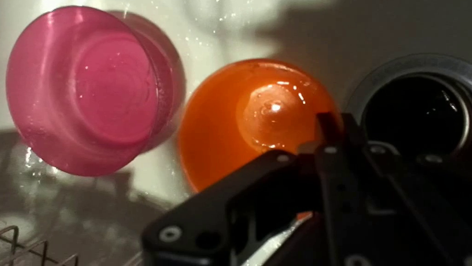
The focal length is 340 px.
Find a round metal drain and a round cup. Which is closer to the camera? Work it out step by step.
Round metal drain: at (462, 79), depth ≈ 23.3 cm
Round cup: at (255, 105), depth ≈ 20.7 cm
Depths: 20.7 < 23.3
Closer to the camera: round cup
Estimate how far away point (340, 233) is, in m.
0.08
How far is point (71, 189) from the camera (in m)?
0.30
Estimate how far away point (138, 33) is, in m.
0.26
